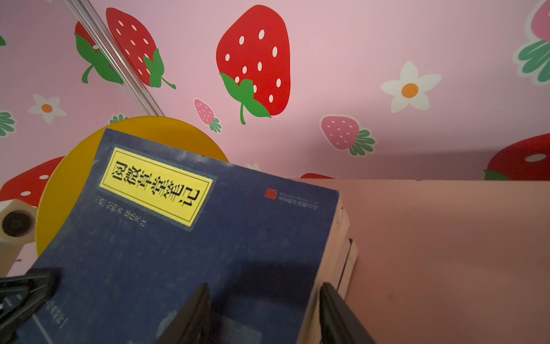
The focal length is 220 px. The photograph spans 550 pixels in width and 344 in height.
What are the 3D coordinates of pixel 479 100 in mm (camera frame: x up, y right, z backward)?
(78, 236, -260)

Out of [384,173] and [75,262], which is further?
[384,173]

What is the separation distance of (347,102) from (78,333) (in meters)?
0.370

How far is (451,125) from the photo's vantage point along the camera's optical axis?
0.290 m

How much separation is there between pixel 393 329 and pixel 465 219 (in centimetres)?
7.6

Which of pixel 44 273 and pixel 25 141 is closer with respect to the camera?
pixel 44 273

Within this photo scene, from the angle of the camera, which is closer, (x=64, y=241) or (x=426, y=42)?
(x=64, y=241)

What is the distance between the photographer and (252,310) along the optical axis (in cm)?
8.9

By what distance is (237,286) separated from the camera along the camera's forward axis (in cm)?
9.6

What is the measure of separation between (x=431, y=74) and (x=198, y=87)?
1.471ft

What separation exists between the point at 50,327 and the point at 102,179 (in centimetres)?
8.8

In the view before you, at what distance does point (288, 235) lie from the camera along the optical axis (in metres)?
0.098

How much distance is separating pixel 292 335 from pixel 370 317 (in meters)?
0.055

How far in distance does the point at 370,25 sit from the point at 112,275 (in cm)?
34.4

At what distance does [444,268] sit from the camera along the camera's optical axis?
0.117 m

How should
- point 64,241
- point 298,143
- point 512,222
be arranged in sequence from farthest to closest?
1. point 298,143
2. point 64,241
3. point 512,222

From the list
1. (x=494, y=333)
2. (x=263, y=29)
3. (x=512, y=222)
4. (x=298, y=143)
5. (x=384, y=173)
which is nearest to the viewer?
(x=494, y=333)

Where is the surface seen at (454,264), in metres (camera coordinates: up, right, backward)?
(-0.045, 0.094, -0.117)

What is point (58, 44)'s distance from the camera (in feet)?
1.645

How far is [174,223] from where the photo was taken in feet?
0.399

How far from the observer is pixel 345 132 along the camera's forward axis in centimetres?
37.8

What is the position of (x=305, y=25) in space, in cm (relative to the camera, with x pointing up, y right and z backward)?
(19.5, 4.2, -31.0)

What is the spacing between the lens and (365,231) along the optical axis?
0.153 metres
